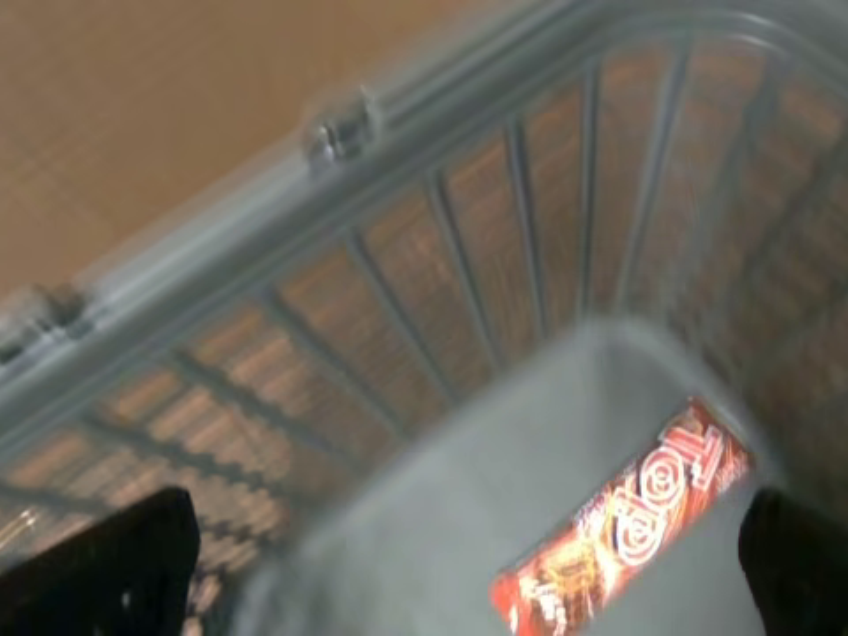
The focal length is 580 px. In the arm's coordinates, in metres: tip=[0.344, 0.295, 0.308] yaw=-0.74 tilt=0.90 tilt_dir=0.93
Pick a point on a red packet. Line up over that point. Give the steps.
Red packet: pixel (552, 592)
Spot straight below the gripper: (513, 571)
Error right in the image ~ 0.022 m
Error up in the image ~ -0.011 m
Image right, in the arm's axes = (cos(yaw), sin(yaw)) = (cos(-0.74), sin(-0.74)) = (0.738, -0.674)
Image up, in the arm's axes = (-sin(yaw), cos(yaw)) = (0.674, 0.738)
Move = error right * image right + error up * image up = 0.022 * (0.738, -0.674) + (-0.011) * (0.674, 0.738) = (0.009, -0.023) m
Goal = tip + move = (0.344, 0.295) + (0.009, -0.023) = (0.353, 0.272) m
Length of the move = sqrt(0.009**2 + (-0.023)**2) = 0.025 m
Lined up already (within 0.02 m)? 0.025 >= 0.02, so no
